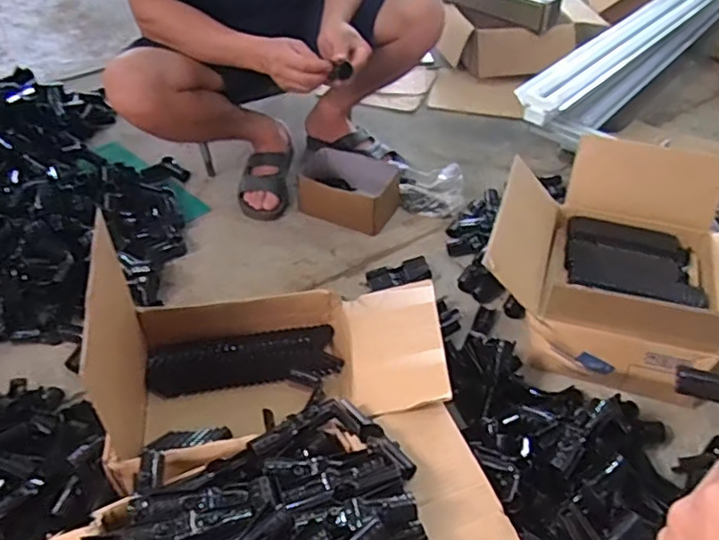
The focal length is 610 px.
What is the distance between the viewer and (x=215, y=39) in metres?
1.079

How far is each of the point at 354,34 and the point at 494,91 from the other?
74.2 cm

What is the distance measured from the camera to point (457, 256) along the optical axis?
122.9cm

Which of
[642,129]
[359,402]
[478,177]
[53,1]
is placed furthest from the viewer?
[53,1]

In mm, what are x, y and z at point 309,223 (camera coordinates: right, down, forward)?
(-105, -99, 1306)

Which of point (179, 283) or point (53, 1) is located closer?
point (179, 283)

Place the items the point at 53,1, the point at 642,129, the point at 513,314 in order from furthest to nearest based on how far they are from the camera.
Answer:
the point at 53,1, the point at 642,129, the point at 513,314

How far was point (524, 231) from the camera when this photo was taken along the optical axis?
100.6 centimetres

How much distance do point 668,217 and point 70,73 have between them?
64.24 inches

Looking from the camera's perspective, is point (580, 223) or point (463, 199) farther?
point (463, 199)

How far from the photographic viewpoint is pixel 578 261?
1082mm

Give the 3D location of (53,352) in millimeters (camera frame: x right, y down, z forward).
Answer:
(-510, 137, 1037)

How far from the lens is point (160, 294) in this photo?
1.157 m

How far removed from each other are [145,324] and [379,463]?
0.449m

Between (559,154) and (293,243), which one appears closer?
(293,243)

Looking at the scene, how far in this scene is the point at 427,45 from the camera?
1203mm

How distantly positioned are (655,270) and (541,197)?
241 mm

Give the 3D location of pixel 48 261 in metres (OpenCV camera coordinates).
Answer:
(-0.549, -0.016, 1.100)

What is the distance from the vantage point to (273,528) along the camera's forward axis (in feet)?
2.050

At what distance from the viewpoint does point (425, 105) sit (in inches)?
64.99

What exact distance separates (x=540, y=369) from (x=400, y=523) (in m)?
0.466

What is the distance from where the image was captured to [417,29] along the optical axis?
47.02 inches

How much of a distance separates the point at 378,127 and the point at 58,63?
0.995m
